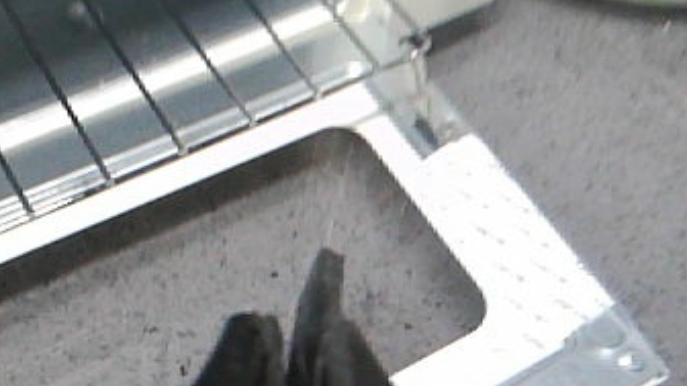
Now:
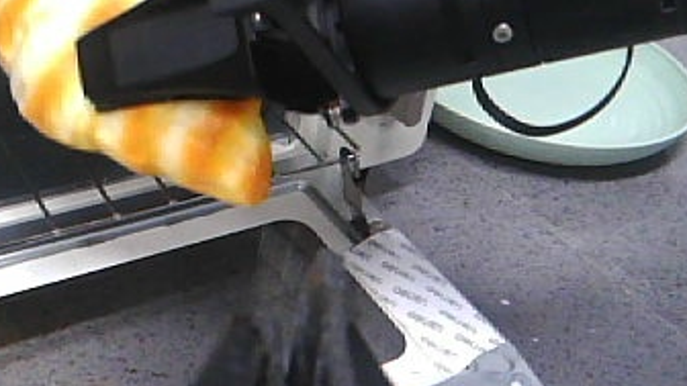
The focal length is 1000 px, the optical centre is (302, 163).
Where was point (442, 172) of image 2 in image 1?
[527, 6]
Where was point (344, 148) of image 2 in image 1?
[404, 13]
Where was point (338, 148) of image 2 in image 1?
[396, 13]
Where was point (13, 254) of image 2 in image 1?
out of view
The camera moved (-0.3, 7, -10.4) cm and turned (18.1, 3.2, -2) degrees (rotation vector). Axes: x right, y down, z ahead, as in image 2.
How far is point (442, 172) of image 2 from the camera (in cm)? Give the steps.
Same point in image 1: (527, 6)
Lens distortion: small
With the camera's turn undone = (527, 6) rotated by (-18.1, -3.2, 2) degrees = (469, 332)
Parallax in y = 332 − 172 = 160 px
Pixels from centre = 332 − 163 = 169 px
Depth = (focal length × move down − pixels from centre × move ahead) / parallax = (1000 × 7 − 169 × (-10.4)) / 160 = (7000 − (-1757.6)) / 160 = 8757.6 / 160 = 54.7 cm
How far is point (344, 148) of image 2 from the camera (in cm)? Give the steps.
Same point in image 1: (404, 13)
Lens distortion: small
With the camera's turn undone = (404, 13) rotated by (-18.1, -3.2, 2) degrees = (347, 334)
Parallax in y = 334 − 148 = 186 px
Pixels from centre = 334 − 163 = 171 px
Depth = (focal length × move down − pixels from centre × move ahead) / parallax = (1000 × 7 − 171 × (-10.4)) / 186 = (7000 − (-1778.4)) / 186 = 8778.4 / 186 = 47.2 cm
